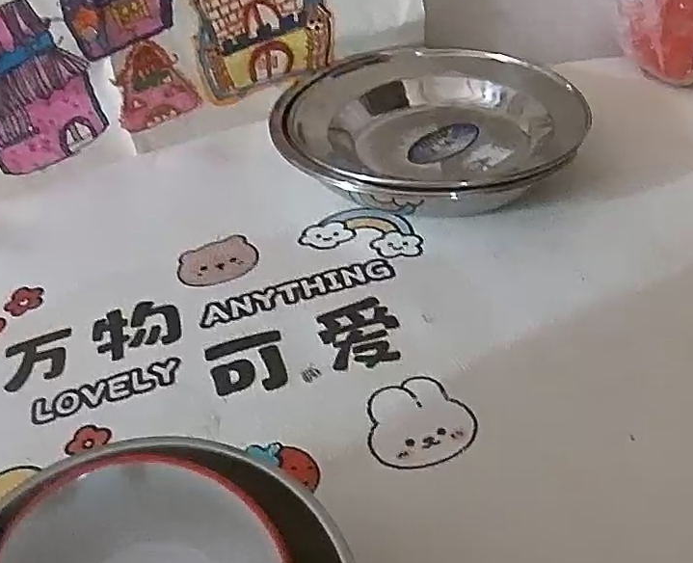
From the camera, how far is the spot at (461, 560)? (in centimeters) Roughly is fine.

22 centimeters

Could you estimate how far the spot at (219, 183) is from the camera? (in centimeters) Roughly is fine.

40 centimeters

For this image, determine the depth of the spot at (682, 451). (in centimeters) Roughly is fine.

24 centimeters

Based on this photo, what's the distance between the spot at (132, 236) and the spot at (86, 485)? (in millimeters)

222 millimeters

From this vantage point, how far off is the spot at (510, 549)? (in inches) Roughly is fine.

9 inches

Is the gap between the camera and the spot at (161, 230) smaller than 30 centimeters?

No

